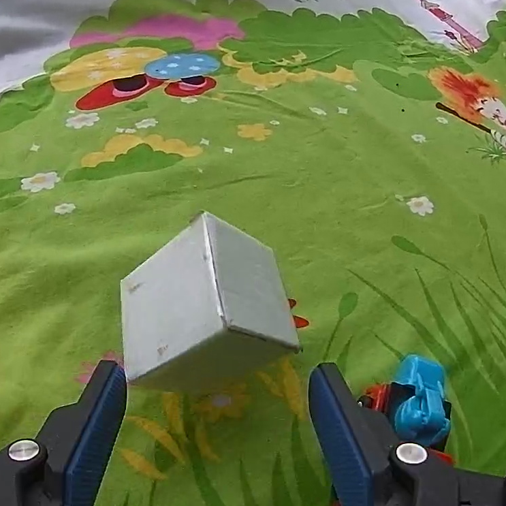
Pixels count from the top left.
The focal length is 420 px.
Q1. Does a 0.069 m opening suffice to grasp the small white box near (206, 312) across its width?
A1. Yes

